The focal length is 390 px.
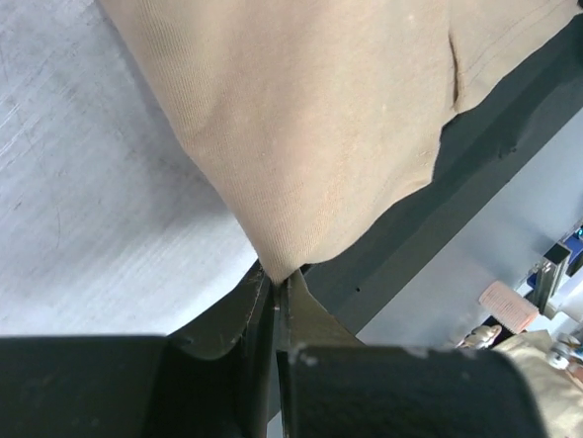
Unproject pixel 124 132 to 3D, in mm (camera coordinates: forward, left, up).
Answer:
(117, 51, 26)

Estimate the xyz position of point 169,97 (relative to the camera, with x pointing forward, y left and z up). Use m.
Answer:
(0.115, 0.036, 0.036)

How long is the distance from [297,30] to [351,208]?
0.074 metres

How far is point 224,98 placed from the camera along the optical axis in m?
0.127

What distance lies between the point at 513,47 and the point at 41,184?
0.705ft

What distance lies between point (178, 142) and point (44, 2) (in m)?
0.052

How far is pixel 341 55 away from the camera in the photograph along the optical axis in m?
0.138

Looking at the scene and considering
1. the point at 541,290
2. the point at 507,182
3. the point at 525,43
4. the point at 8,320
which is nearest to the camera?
the point at 8,320

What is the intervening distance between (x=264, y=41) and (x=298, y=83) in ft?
0.060

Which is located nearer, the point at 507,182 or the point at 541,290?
the point at 507,182

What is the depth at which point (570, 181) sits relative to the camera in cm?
44.8

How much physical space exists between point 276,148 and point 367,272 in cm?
16.4

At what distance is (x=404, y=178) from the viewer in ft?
0.652

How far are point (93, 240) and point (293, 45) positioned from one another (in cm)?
9.6

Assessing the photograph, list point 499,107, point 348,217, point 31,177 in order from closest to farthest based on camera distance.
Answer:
point 31,177
point 348,217
point 499,107

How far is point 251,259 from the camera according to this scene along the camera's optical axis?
192mm

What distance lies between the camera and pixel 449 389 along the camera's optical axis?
30 mm

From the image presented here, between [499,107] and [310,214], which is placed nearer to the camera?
[310,214]

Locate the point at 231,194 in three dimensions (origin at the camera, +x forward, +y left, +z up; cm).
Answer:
(13.3, 2.1, 0.9)

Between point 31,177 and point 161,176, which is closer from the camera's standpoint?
point 31,177

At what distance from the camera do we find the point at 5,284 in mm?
123

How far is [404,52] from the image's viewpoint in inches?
6.30

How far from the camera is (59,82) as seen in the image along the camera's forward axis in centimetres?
9.9
